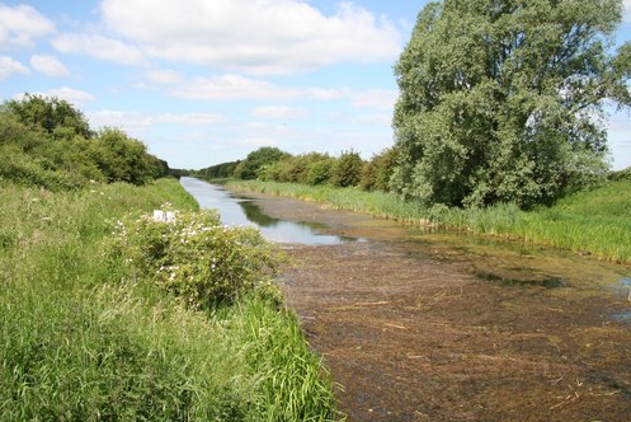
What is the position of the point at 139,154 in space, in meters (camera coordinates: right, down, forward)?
(-12.68, -4.06, 34.40)

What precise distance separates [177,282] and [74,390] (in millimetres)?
3005

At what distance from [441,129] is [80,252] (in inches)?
693

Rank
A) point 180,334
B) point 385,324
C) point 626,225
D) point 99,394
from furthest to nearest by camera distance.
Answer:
point 626,225 → point 385,324 → point 180,334 → point 99,394

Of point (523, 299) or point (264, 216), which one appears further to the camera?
point (264, 216)

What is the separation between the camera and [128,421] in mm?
3253

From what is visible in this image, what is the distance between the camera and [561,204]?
73.7ft

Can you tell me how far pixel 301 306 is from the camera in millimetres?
9556

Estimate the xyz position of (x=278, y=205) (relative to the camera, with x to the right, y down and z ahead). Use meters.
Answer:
(-3.24, -0.51, 42.49)

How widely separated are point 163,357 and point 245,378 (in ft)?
2.52

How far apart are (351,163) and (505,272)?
3422 cm

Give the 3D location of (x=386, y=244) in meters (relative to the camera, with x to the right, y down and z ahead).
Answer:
(2.69, 1.27, 18.63)

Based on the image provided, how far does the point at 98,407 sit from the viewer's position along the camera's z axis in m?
3.34

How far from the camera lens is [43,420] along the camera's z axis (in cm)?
319

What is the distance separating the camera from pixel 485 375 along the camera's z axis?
6717mm

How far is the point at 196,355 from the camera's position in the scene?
434 cm

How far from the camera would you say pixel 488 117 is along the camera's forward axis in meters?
22.2

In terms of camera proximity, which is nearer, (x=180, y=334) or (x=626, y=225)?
(x=180, y=334)

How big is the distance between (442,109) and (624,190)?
8.94m

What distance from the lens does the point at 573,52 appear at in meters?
22.8

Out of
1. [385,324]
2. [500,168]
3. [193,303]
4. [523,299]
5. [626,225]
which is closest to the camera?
[193,303]

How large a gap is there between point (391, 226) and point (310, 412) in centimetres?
2053

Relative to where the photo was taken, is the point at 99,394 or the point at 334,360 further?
the point at 334,360
